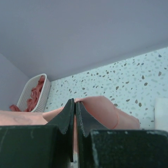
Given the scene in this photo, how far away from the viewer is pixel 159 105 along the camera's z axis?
1.721ft

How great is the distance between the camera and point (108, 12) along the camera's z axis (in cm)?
65.6

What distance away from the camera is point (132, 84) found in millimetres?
712

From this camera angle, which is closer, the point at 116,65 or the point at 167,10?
the point at 167,10

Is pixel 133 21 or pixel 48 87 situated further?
pixel 48 87

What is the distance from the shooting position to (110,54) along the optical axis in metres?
0.855

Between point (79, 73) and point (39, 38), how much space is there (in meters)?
0.349

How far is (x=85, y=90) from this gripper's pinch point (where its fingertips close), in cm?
70.5

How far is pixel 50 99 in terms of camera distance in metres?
0.977

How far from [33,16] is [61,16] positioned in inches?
6.00

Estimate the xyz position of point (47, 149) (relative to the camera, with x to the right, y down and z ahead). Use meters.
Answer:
(-0.008, 0.015, 0.031)

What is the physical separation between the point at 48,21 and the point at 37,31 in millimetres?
107

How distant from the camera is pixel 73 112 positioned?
10.9 cm

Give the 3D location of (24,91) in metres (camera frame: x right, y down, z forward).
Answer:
(-0.472, 0.057, 1.067)

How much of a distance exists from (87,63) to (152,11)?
0.462 meters

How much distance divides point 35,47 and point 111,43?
1.556 ft

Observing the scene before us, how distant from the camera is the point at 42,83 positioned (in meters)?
1.051

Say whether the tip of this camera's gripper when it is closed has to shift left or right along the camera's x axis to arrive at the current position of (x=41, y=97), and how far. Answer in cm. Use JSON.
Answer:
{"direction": "left", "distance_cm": 28.0}

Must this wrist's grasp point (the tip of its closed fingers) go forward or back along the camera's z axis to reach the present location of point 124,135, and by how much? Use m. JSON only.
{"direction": "back", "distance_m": 0.116}

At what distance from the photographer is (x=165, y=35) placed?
0.724 meters

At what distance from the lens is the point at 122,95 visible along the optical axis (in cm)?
70.3

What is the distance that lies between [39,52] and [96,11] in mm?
454

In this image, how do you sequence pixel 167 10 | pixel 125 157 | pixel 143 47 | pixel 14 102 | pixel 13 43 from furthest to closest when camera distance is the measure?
1. pixel 14 102
2. pixel 13 43
3. pixel 143 47
4. pixel 167 10
5. pixel 125 157

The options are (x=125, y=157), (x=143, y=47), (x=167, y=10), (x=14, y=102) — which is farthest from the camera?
(x=14, y=102)

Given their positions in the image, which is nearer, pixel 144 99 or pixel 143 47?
pixel 144 99

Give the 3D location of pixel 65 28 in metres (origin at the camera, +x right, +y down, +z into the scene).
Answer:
(-0.104, -0.302, 0.747)

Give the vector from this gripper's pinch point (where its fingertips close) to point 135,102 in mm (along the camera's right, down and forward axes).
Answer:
(247, 64, 496)
